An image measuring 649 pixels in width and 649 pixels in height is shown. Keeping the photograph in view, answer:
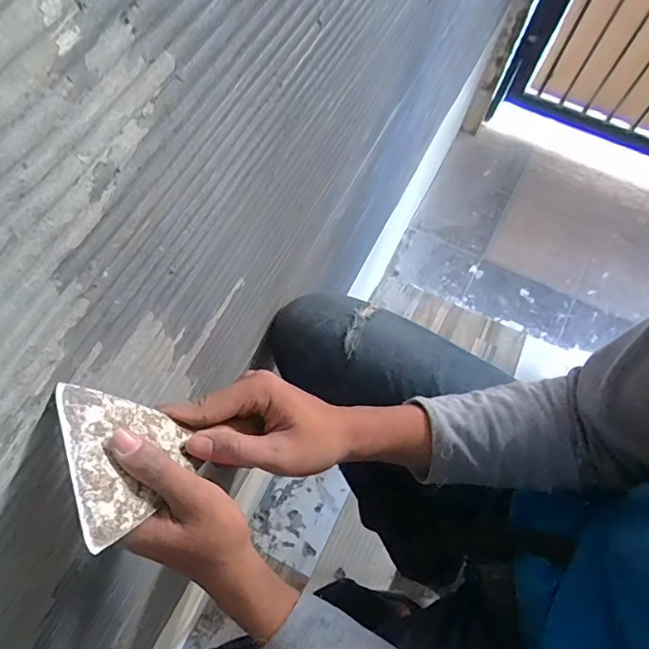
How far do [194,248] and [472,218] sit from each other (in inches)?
66.45

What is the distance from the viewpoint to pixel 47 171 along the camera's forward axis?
189 millimetres

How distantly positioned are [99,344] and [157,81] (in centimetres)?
13.8

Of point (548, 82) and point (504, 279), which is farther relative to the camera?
point (548, 82)

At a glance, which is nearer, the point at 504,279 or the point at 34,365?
the point at 34,365

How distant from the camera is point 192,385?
419 mm

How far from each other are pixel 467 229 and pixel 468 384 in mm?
1445

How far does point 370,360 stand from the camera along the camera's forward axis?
0.520 m

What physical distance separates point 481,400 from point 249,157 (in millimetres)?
256

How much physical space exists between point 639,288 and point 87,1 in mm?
1980

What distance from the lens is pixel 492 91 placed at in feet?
6.509

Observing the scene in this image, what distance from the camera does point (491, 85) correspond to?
76.87 inches

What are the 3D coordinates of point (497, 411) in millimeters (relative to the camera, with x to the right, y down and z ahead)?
(134, 71, 379)

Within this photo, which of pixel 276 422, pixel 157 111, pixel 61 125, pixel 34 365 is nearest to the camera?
pixel 61 125

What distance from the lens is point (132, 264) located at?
265mm

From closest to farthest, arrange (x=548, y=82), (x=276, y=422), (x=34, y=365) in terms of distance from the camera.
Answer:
1. (x=34, y=365)
2. (x=276, y=422)
3. (x=548, y=82)

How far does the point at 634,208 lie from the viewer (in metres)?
1.984

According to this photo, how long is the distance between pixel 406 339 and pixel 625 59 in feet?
5.847

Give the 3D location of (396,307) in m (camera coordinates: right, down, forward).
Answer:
(0.236, -0.045, 1.656)

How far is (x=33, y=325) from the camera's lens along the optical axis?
209 millimetres

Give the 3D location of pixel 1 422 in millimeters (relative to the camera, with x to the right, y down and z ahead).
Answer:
(-155, 47, 208)

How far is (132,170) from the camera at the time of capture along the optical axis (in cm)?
23.7

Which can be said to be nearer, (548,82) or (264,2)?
(264,2)
